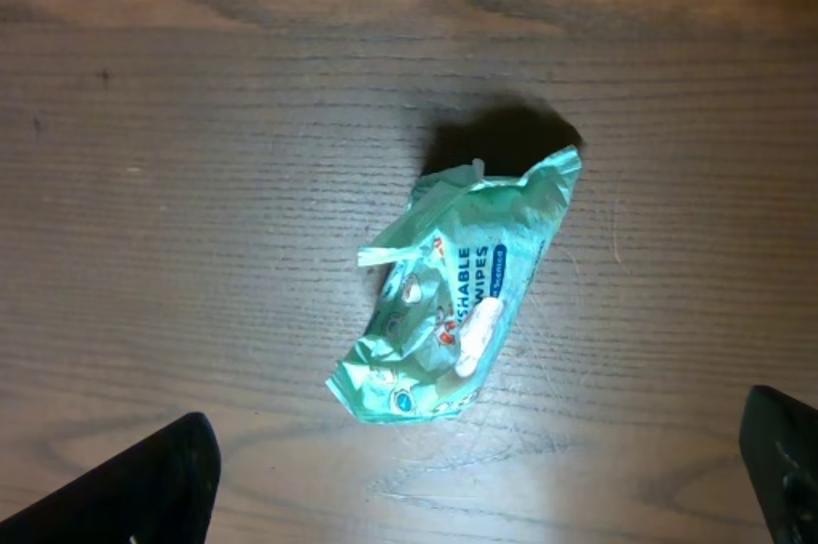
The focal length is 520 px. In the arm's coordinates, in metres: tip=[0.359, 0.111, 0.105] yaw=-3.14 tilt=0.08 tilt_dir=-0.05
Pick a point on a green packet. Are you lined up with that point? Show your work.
Green packet: pixel (469, 239)
Going straight down, the gripper lands at: (482, 274)
Offset right in the picture ~ -0.004 m
Offset up in the picture ~ 0.011 m
Picture right, in the arm's axes = (cos(yaw), sin(yaw)) = (cos(-3.14), sin(-3.14)) = (-1.000, -0.002)
Picture up, in the arm's axes = (-sin(yaw), cos(yaw)) = (0.002, -1.000)
Move = offset right * picture right + offset up * picture up = -0.004 * (-1.000, -0.002) + 0.011 * (0.002, -1.000) = (0.004, -0.011) m
New position = tip + move = (0.359, 0.111) + (0.004, -0.011) = (0.363, 0.100) m
Distance to move = sqrt(0.004**2 + (-0.011)**2) = 0.012 m
Lined up (within 0.02 m)? 0.012 < 0.02, so yes
